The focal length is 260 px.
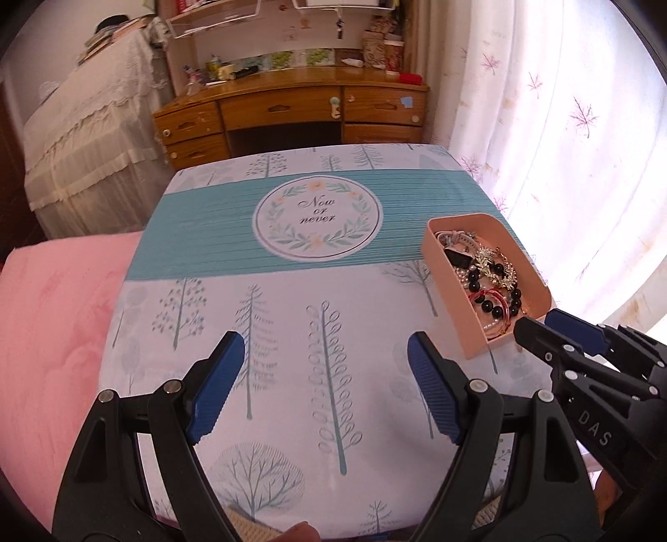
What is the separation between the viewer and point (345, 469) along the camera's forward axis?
18.1 centimetres

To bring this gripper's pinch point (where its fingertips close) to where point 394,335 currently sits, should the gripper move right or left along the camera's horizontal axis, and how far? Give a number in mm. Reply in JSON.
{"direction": "right", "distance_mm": 75}

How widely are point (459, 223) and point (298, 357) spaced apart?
0.920 ft

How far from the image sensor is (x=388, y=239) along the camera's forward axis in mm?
361

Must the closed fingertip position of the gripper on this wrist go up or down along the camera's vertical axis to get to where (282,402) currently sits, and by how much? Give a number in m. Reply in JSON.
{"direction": "down", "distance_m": 0.108}

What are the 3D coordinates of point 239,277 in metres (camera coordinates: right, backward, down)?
(-0.117, -0.329, 0.022)

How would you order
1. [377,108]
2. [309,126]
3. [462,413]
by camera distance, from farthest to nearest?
[309,126] > [377,108] > [462,413]

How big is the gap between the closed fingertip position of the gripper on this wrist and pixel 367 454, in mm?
165

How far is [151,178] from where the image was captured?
1021 millimetres

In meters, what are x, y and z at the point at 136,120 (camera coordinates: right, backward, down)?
(-0.917, -0.836, -0.680)

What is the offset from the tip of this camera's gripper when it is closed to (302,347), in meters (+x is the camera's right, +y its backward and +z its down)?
(-0.026, -0.136, 0.059)

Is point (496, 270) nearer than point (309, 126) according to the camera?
Yes

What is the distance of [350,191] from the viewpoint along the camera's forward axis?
43.7 cm

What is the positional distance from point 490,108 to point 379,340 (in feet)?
2.33

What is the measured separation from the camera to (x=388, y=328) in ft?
0.90

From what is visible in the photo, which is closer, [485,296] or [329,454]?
[329,454]

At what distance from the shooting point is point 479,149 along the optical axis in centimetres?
64.8

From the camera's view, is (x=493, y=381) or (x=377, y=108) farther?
(x=377, y=108)

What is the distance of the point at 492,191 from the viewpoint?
0.57 m

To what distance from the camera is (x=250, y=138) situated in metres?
1.00

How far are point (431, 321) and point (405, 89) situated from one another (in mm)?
921

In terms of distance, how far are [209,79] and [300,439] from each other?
159.9cm

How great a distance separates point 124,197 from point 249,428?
1410mm

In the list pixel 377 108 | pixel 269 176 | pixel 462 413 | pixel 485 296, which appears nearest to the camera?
pixel 462 413

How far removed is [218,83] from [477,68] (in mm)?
1213

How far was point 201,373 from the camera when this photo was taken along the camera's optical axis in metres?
0.08

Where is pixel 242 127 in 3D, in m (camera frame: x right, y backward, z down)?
(-0.357, -0.945, -0.569)
